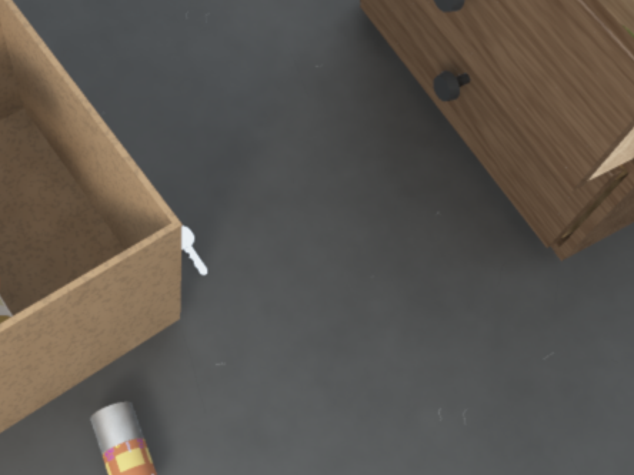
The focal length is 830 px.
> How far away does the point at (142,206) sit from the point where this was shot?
Around 578 millimeters.
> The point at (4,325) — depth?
Roughly 487 millimeters.
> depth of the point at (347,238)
It's 745 millimeters away.
